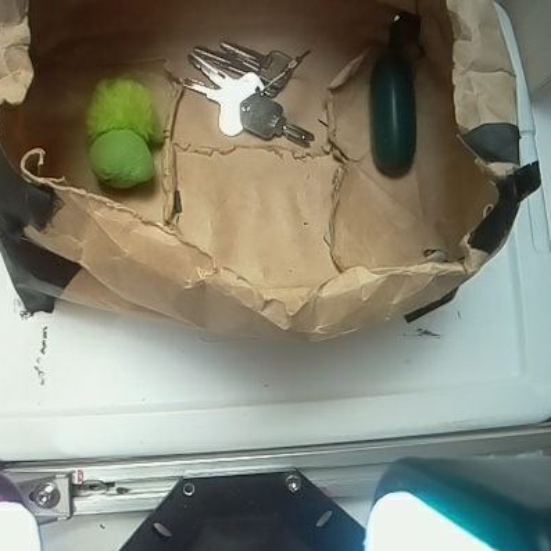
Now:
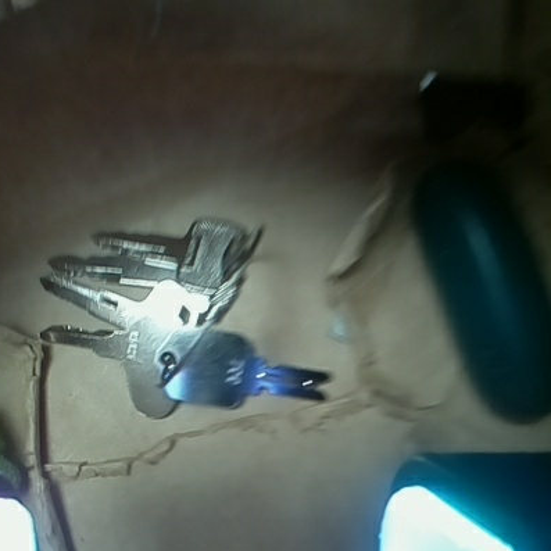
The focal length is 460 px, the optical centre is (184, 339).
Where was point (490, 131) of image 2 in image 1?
[413, 48]
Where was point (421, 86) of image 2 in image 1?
[394, 19]
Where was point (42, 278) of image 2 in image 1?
[189, 54]
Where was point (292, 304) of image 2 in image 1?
[306, 101]
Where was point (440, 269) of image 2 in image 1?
[375, 101]
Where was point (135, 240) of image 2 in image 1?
[241, 50]
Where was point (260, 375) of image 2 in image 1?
[284, 126]
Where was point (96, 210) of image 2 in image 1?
[227, 28]
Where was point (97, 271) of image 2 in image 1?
[218, 59]
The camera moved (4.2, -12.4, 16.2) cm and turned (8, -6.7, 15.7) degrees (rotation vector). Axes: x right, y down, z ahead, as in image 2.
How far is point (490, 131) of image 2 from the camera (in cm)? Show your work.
Same point in image 1: (413, 48)
Lens distortion: too large to triangulate
Depth ≈ 11.9 cm
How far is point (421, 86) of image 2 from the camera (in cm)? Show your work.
Same point in image 1: (394, 19)
Lens distortion: too large to triangulate
Depth ≈ 12.9 cm
